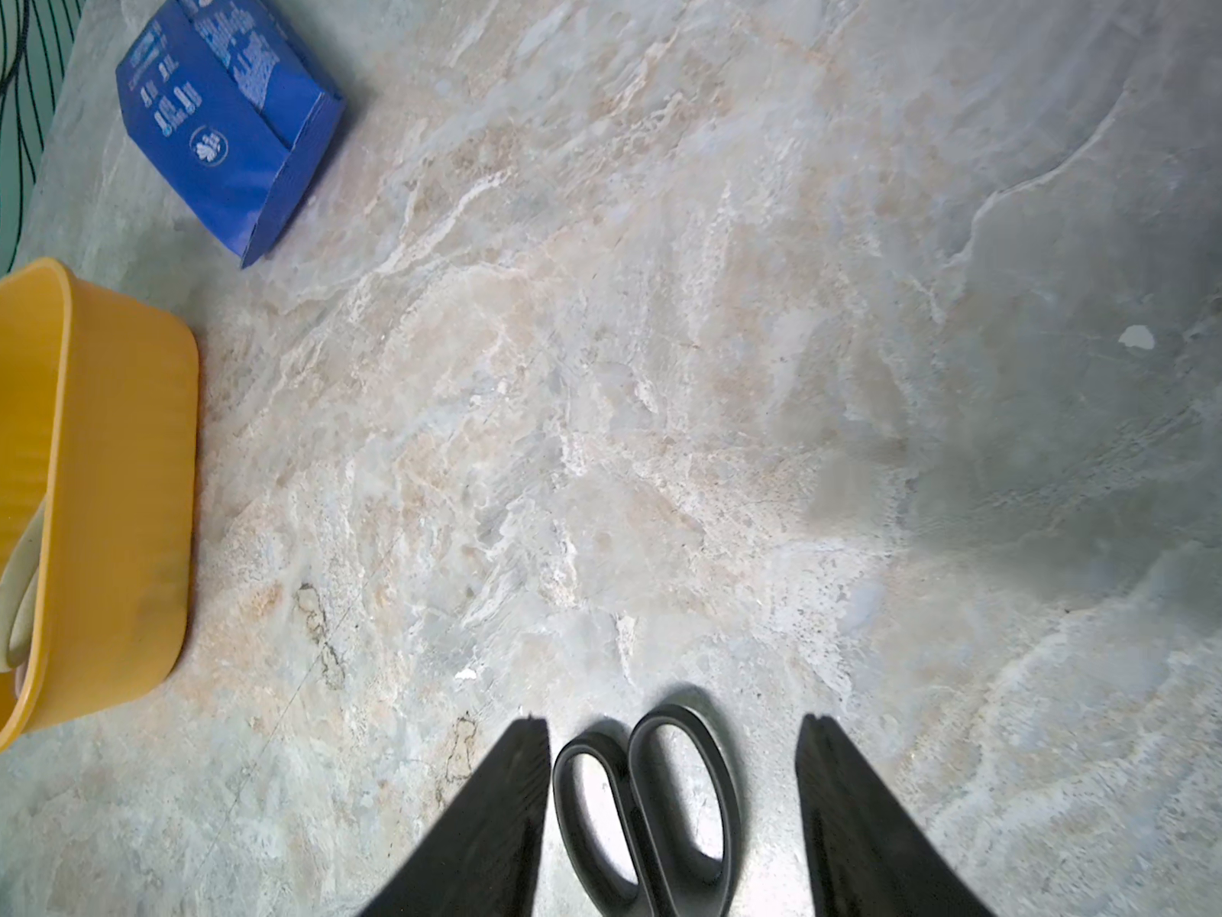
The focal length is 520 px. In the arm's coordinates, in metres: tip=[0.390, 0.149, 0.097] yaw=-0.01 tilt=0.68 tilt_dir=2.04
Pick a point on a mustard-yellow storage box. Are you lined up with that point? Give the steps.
Mustard-yellow storage box: at (62, 409)
Where the gripper would land if lowered vertically: (759, 640)
Offset right in the image ≈ -0.334 m
Offset up in the image ≈ 0.090 m
Image right, in the arm's axes = (cos(yaw), sin(yaw)) = (cos(-0.01), sin(-0.01)) = (1.000, -0.010)
Image up, in the arm's axes = (-sin(yaw), cos(yaw)) = (0.010, 1.000)
Move = offset right * image right + offset up * image up = -0.334 * (1.000, -0.010) + 0.090 * (0.010, 1.000) = (-0.333, 0.093) m
Goal = tip + move = (0.390, 0.149) + (-0.333, 0.093) = (0.057, 0.242) m
Length of the move = sqrt((-0.333)^2 + 0.093^2) = 0.346 m
Lined up (within 0.02 m)? 0.346 >= 0.02, so no
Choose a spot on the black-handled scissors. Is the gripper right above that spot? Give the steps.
Black-handled scissors: at (687, 883)
Where the gripper would land if lowered vertically: (759, 640)
Offset right in the image ≈ -0.025 m
Offset up in the image ≈ -0.077 m
Image right, in the arm's axes = (cos(yaw), sin(yaw)) = (cos(-0.01), sin(-0.01)) = (1.000, -0.010)
Image up, in the arm's axes = (-sin(yaw), cos(yaw)) = (0.010, 1.000)
Move = offset right * image right + offset up * image up = -0.025 * (1.000, -0.010) + (-0.077) * (0.010, 1.000) = (-0.026, -0.077) m
Goal = tip + move = (0.390, 0.149) + (-0.026, -0.077) = (0.364, 0.072) m
Length of the move = sqrt((-0.026)^2 + (-0.077)^2) = 0.081 m
Lined up (within 0.02 m)? 0.081 >= 0.02, so no
